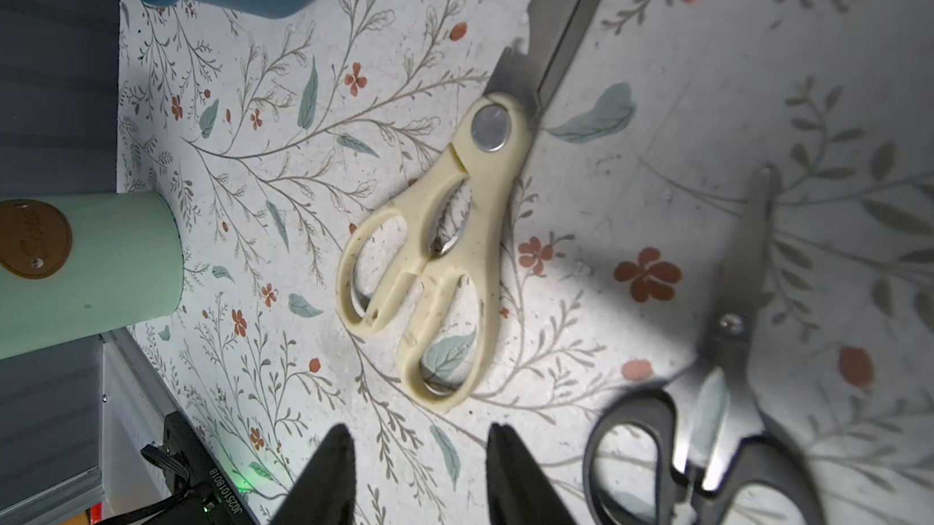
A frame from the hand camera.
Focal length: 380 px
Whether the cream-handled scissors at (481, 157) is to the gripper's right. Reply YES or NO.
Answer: YES
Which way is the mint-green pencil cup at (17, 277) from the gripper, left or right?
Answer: left
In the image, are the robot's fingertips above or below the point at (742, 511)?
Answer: above
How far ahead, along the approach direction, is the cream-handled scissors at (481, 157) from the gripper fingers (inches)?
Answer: 2.8 in
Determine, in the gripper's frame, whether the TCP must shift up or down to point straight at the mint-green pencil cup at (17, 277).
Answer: down
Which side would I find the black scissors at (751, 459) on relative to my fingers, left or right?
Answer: right
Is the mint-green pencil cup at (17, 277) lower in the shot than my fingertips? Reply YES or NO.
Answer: NO
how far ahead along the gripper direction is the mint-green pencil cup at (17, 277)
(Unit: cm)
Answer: 13.4 cm
